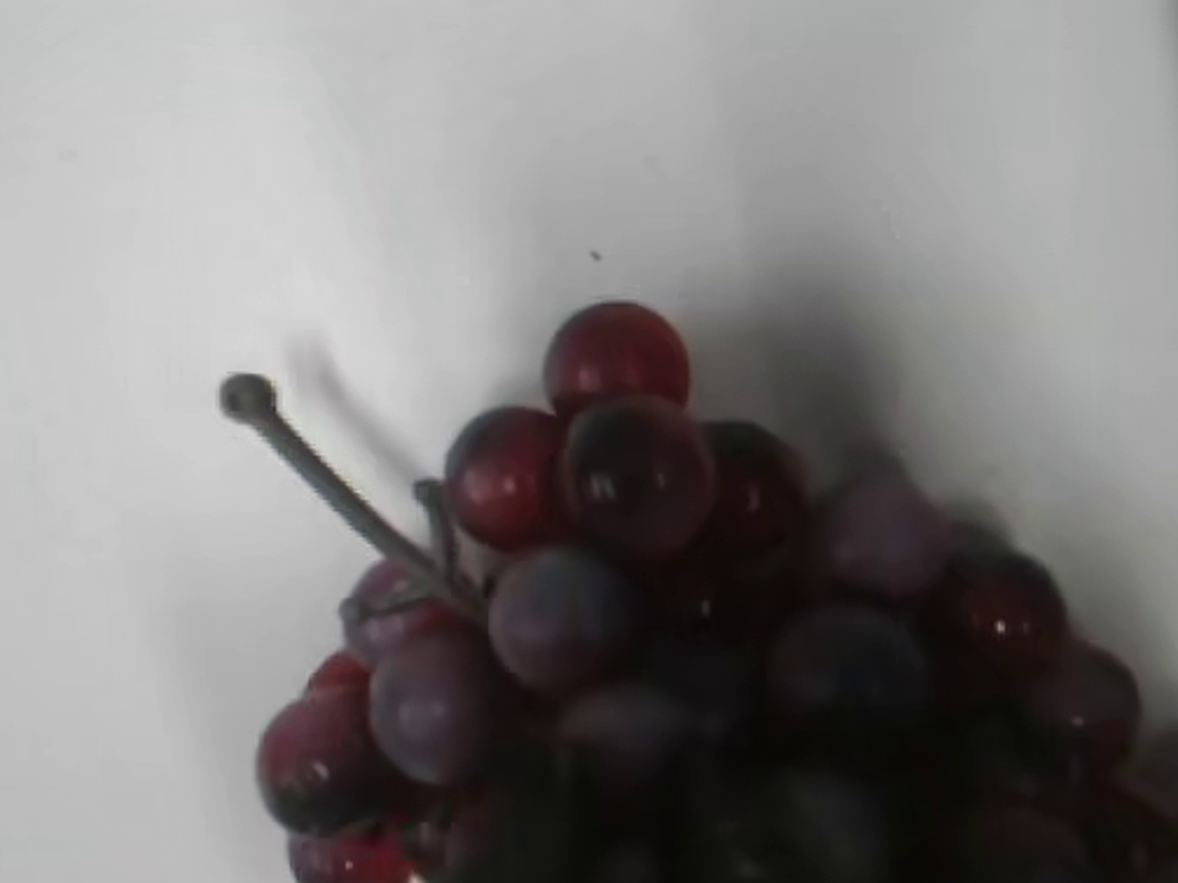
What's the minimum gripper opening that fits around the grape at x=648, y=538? Around 17mm.
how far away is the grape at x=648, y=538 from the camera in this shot Around 121mm.
